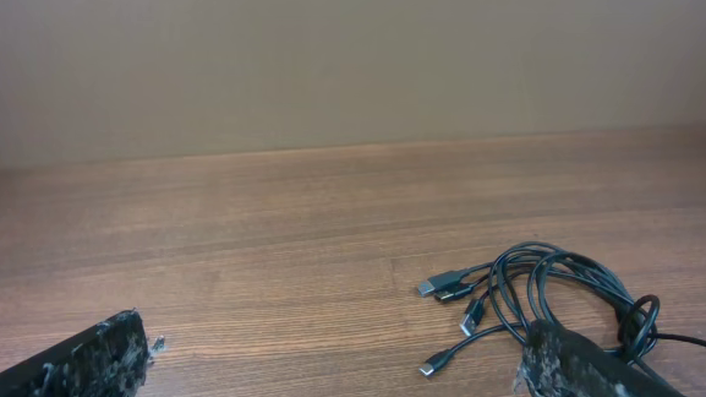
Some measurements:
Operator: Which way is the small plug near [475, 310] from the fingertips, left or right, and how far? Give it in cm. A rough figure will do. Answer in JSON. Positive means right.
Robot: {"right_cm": 11}
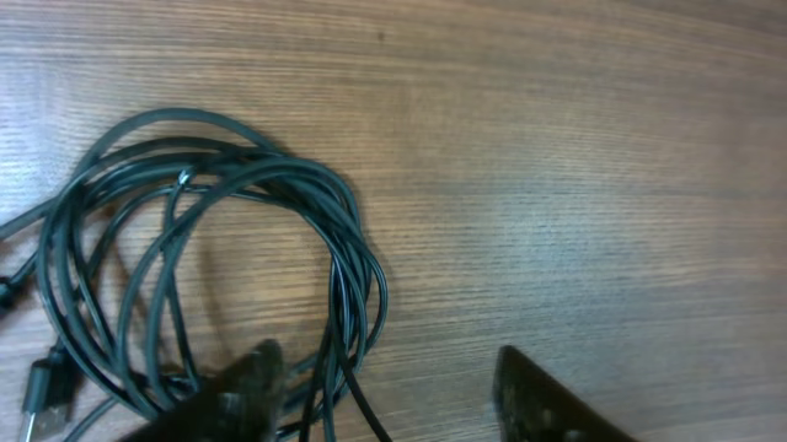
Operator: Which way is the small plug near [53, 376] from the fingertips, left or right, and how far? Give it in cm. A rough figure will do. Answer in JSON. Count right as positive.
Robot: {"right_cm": -11}
